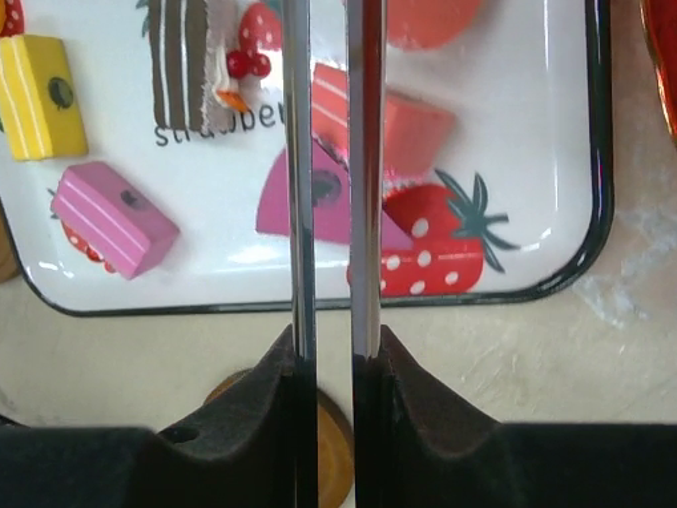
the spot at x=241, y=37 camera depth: 10.6 inches
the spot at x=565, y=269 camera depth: 9.3 inches
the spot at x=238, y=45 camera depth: 10.6 inches
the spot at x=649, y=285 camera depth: 9.5 inches
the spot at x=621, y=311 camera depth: 9.8 inches
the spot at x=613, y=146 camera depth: 9.1 inches
